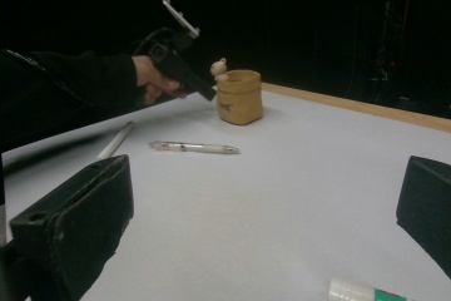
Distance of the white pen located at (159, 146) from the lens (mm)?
420 mm or so.

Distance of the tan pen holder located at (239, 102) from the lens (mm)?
449 mm or so.

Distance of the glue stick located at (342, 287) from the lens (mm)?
169 mm or so.

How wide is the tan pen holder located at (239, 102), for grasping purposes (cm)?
Around 7.5 cm, I'd say.

